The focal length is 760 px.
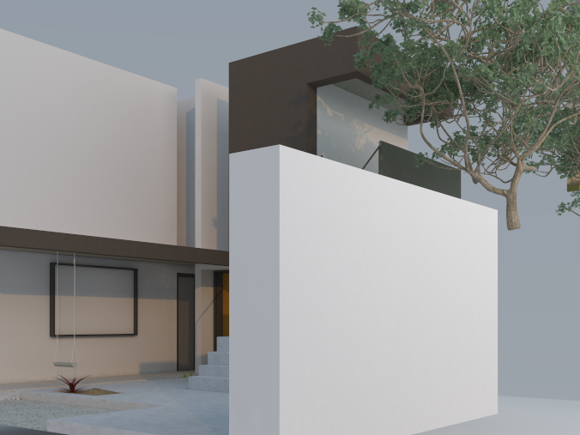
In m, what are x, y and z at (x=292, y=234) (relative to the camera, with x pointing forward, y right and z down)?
(5.71, 0.02, 0.13)

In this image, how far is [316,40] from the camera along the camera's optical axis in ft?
43.7

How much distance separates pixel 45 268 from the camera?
42.0ft

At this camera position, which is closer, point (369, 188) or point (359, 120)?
point (369, 188)

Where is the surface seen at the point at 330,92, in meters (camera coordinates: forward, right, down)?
(13.95, 0.71, -2.19)

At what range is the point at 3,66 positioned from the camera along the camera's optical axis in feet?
41.3

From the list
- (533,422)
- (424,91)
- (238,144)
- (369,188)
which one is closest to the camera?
(369,188)

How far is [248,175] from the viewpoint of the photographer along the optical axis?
5.82 m

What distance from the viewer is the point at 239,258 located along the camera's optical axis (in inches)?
228

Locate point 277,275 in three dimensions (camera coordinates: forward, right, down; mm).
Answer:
(5553, -90, 426)

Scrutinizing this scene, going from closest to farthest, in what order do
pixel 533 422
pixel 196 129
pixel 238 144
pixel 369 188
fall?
pixel 369 188, pixel 533 422, pixel 238 144, pixel 196 129

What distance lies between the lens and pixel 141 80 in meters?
15.1

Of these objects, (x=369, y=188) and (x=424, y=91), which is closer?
(x=369, y=188)

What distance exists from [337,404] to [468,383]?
2580 mm

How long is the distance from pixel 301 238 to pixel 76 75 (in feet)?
30.5

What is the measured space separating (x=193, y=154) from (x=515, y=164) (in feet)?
22.7

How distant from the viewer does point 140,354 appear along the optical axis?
14342mm

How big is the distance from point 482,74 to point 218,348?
200 inches

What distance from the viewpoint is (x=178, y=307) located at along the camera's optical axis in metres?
15.4

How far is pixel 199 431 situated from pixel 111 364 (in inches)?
312

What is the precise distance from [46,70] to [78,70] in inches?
27.5

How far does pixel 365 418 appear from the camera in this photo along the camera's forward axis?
20.9ft

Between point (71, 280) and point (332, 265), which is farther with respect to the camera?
point (71, 280)
